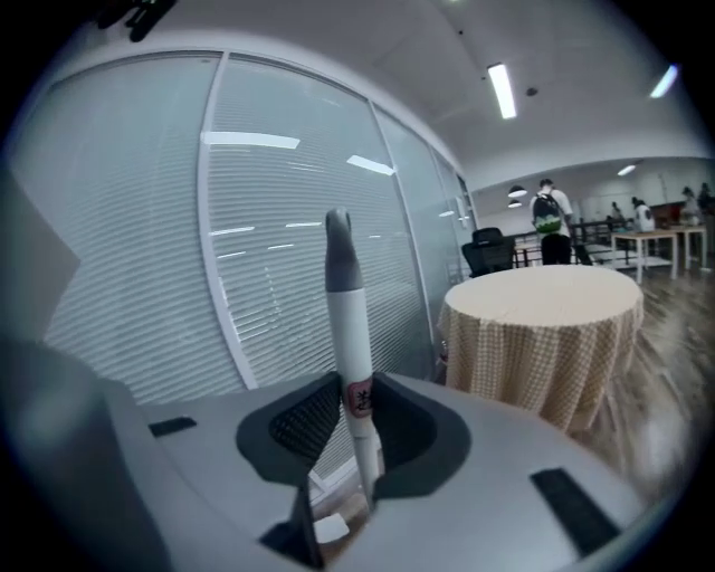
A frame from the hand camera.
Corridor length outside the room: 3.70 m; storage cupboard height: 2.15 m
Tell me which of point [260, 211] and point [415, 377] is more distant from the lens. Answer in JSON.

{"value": "point [415, 377]"}

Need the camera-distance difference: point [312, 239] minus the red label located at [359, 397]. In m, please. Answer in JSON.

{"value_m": 0.535}

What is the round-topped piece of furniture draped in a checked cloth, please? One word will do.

Table

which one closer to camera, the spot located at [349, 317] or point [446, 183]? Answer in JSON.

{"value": "spot located at [349, 317]"}

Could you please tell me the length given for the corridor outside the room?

It is 3.70 m.

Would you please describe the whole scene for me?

A gripper is in the foreground of a wide, fisheye view of an indoor room, with a white and grey pen-like object upright between its jaws. Glass partitions with blinds run along the left, and a round table with a checked cloth stands to the right. Further back there are people, desks and a dark chair under bright ceiling lights.

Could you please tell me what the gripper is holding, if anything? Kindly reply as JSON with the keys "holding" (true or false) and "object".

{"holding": true, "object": "white marker-like pen with a grey tip"}

